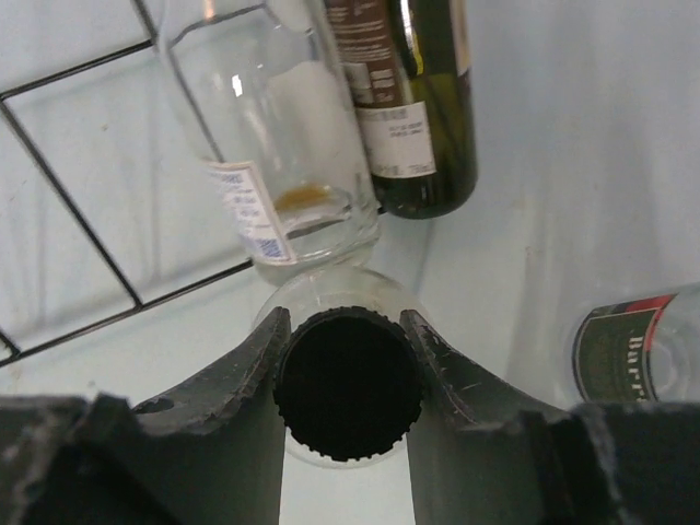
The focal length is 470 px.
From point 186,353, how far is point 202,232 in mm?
89

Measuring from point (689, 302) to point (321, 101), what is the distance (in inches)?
8.29

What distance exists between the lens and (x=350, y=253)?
0.935 feet

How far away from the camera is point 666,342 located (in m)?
0.225

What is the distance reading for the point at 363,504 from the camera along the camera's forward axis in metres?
0.317

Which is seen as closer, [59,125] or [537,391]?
[537,391]

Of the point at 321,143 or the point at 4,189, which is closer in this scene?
the point at 321,143

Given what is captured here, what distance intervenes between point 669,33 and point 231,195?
0.397 metres

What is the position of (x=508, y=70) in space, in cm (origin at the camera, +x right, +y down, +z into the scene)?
(12.9, -15.7, 38.3)

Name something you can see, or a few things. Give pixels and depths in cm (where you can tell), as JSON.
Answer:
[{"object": "clear wine bottle", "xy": [346, 399]}, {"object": "dark green bottle", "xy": [417, 109], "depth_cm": 26.2}]

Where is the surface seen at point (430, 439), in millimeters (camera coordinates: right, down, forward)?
(15, 33, 89)

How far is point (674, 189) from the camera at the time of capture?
368mm

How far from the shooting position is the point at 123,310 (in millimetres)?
337

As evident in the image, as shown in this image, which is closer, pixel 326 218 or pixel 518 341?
pixel 326 218

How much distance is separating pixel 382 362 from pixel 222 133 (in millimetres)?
177

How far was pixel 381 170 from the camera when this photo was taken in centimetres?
29.2

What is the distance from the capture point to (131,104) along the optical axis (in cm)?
36.7

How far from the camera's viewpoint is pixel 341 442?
0.103m
